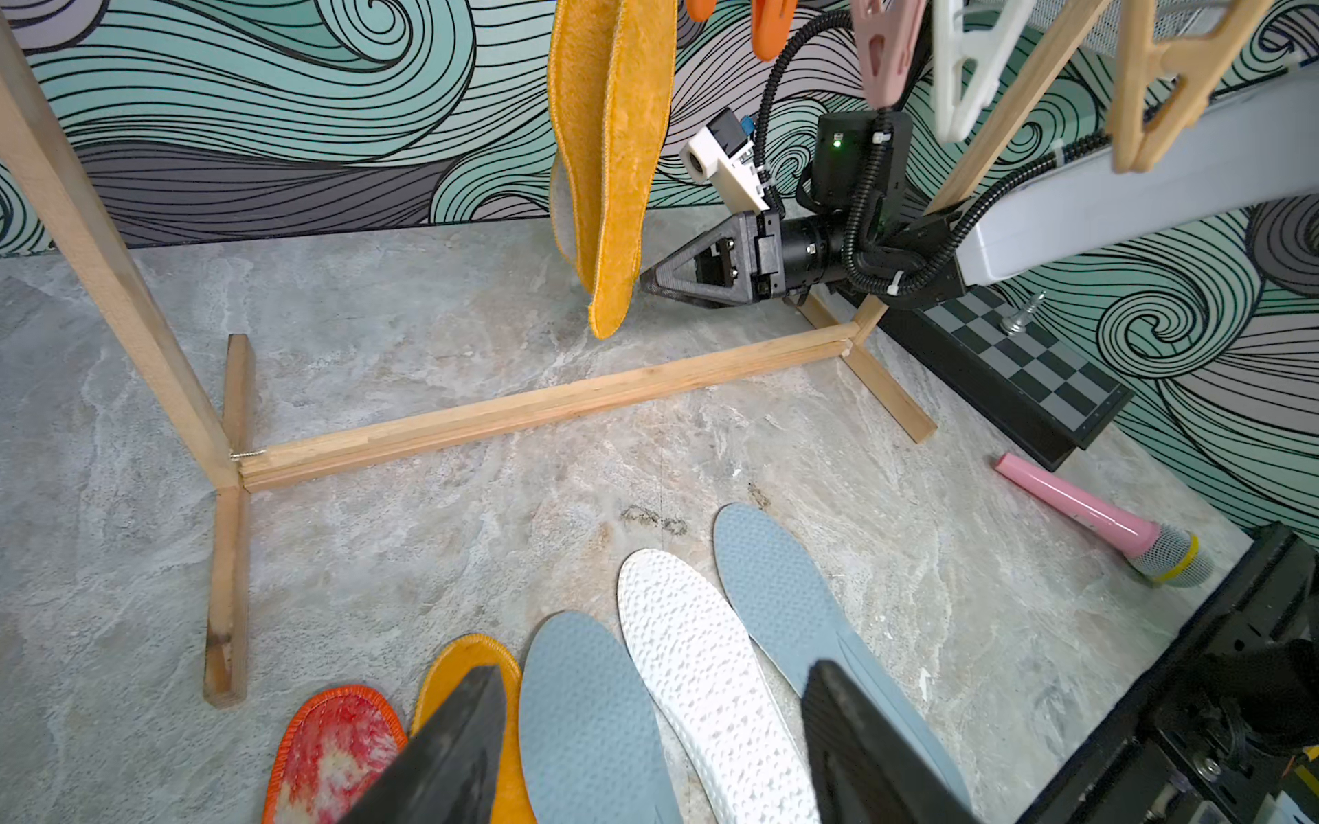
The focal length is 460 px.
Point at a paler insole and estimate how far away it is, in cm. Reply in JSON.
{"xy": [689, 645], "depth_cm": 32.5}
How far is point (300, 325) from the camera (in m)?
0.426
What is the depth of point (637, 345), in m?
0.505
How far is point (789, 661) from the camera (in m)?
0.334
